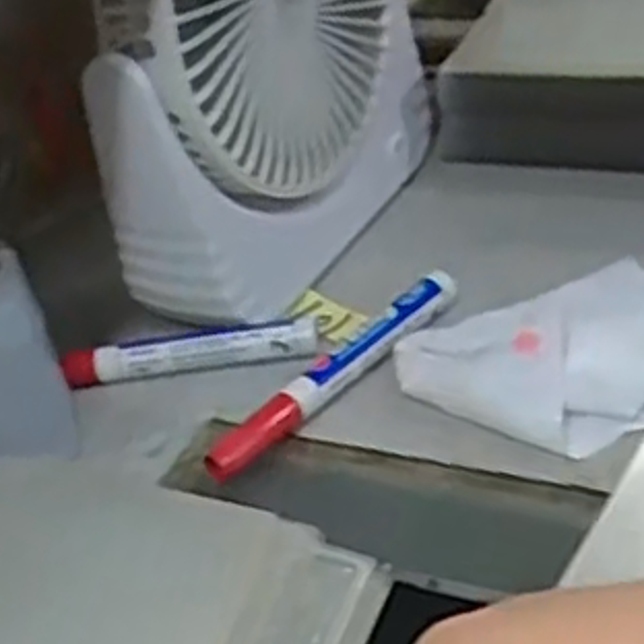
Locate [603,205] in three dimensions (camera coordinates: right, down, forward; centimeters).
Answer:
(13.6, -5.5, 61.6)

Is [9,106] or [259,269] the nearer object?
[259,269]

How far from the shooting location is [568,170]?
0.650 m

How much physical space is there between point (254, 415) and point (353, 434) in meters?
0.041

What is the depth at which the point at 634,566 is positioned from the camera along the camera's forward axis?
392mm

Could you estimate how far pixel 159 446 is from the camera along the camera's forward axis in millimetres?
520

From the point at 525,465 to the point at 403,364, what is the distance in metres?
0.081

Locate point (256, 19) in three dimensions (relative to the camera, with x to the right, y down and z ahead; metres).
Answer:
(-0.028, -0.127, 0.544)

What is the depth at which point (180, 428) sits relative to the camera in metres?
0.526

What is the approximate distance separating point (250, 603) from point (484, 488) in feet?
0.339

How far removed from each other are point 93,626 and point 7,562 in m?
0.043

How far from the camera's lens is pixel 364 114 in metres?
0.613

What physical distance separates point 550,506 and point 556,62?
26.7cm

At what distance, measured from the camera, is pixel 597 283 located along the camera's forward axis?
0.536 metres

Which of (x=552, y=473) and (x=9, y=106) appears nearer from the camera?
(x=552, y=473)

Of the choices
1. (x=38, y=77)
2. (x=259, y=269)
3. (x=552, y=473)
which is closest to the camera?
(x=552, y=473)

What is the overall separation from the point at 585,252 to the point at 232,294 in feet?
0.551

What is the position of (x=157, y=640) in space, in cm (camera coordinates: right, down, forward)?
(-5.2, 10.2, 39.2)

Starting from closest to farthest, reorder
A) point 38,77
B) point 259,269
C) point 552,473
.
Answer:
point 552,473
point 259,269
point 38,77

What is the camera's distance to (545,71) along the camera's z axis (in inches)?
24.70

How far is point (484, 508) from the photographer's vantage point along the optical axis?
1.493 feet

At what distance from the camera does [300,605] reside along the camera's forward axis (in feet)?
1.352
